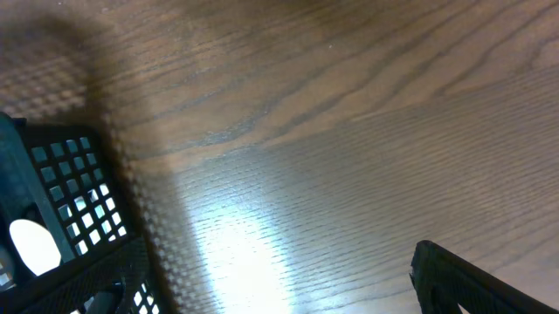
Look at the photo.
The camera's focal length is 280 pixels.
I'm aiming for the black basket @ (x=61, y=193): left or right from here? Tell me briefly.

To grasp the black basket @ (x=61, y=193), the jaws have to slide left.

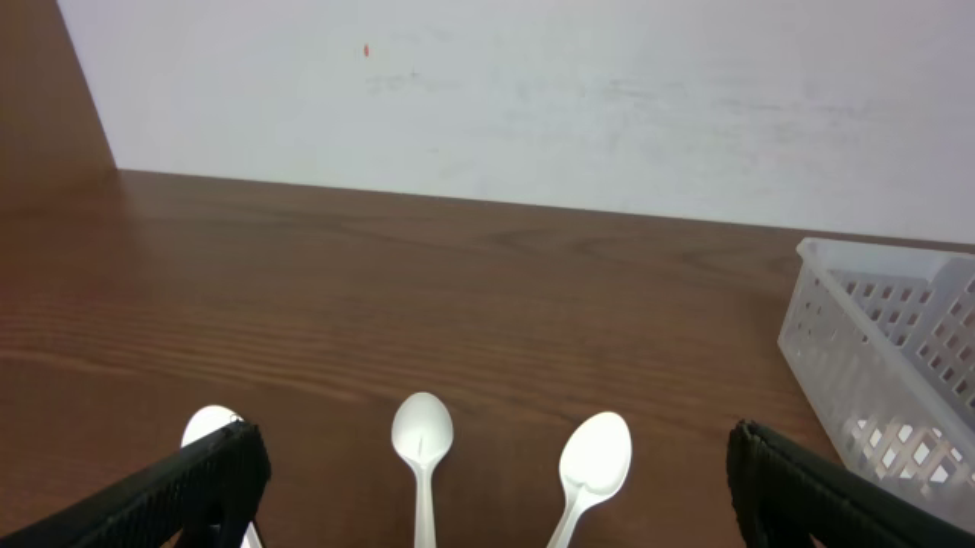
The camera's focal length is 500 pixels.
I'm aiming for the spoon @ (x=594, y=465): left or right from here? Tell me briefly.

To grasp the spoon @ (x=594, y=465), the jaws have to slide right.

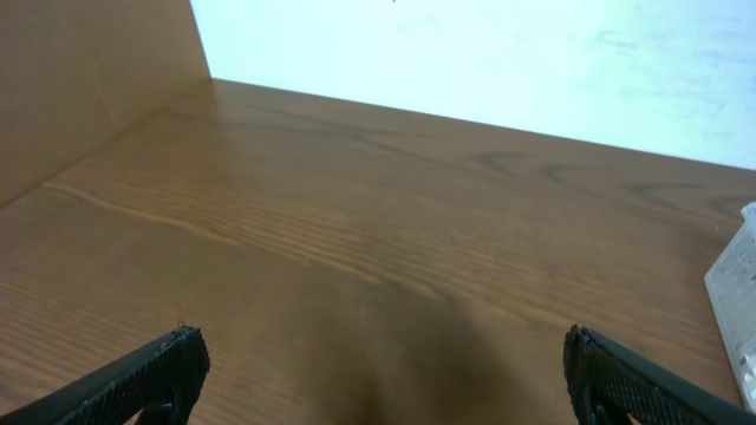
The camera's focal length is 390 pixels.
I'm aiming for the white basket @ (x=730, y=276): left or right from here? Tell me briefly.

To grasp the white basket @ (x=730, y=276), the jaws have to slide right.

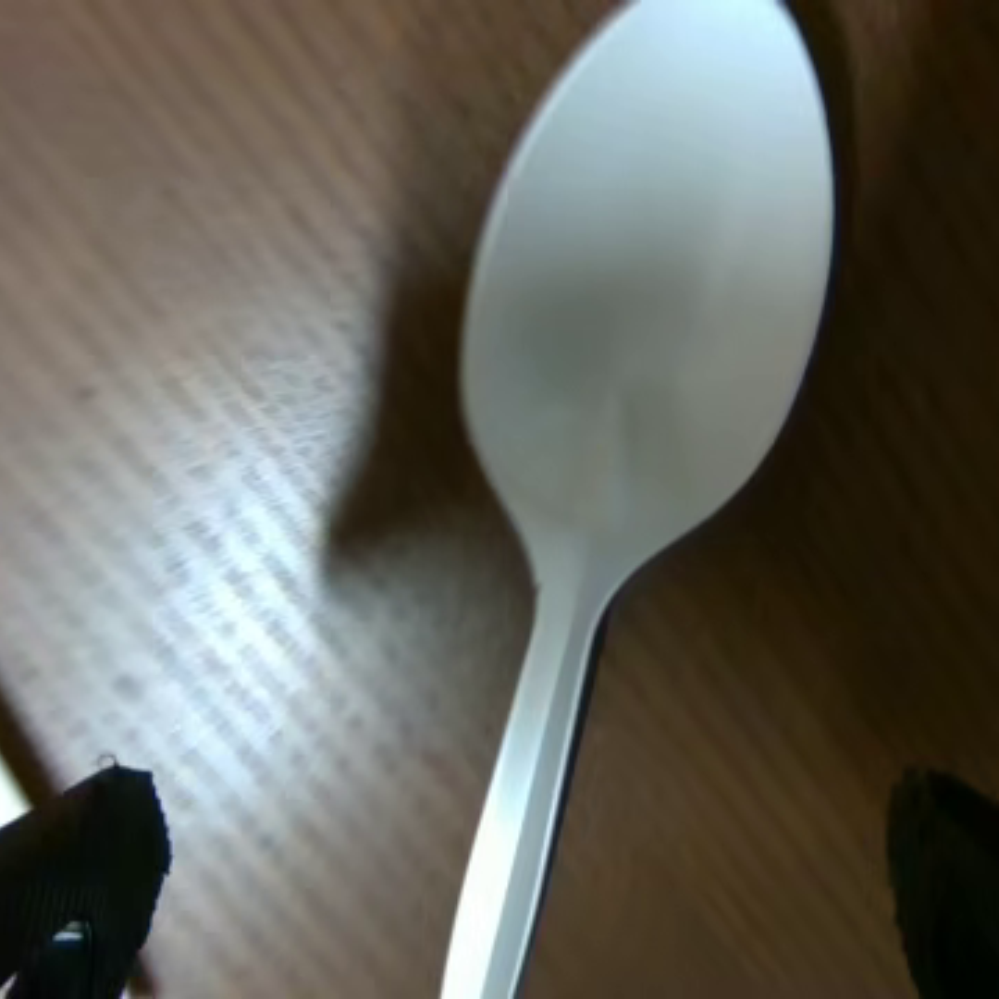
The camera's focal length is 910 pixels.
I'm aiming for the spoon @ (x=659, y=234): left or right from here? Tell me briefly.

To grasp the spoon @ (x=659, y=234), the jaws have to slide right.

